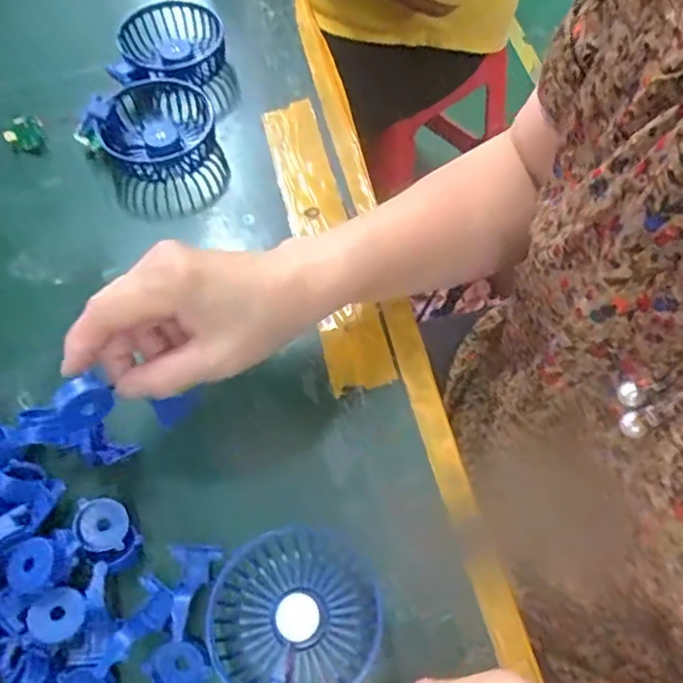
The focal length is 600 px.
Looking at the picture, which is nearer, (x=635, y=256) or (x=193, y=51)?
(x=635, y=256)

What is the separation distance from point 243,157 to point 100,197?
0.119m

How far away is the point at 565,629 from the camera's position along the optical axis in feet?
1.267

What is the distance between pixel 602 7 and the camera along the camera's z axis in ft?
0.933

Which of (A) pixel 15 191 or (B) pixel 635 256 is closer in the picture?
(B) pixel 635 256

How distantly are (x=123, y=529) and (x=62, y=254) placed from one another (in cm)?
22.0

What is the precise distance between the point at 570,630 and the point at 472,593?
3.68 inches

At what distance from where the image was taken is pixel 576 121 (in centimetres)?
29.1

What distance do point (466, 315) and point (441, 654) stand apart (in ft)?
1.125

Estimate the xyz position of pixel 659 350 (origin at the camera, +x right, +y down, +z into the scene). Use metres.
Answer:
(0.138, 0.004, 0.252)

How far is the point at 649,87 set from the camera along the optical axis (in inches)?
9.14

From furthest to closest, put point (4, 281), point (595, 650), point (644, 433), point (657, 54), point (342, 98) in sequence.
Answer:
1. point (342, 98)
2. point (4, 281)
3. point (595, 650)
4. point (644, 433)
5. point (657, 54)

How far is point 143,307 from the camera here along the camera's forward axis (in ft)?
0.994

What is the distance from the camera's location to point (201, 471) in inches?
14.59

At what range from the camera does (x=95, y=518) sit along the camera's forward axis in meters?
0.348

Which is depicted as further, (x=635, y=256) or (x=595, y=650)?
(x=595, y=650)

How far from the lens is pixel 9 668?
0.311m

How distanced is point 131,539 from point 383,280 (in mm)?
210

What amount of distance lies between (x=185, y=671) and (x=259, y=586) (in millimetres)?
56

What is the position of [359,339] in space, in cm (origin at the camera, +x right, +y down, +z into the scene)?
(1.3, -0.2, 42.2)

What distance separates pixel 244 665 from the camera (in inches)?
12.82

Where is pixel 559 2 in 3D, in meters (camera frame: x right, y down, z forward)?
(0.721, -1.121, 1.949)

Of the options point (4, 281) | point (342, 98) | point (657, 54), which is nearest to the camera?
point (657, 54)
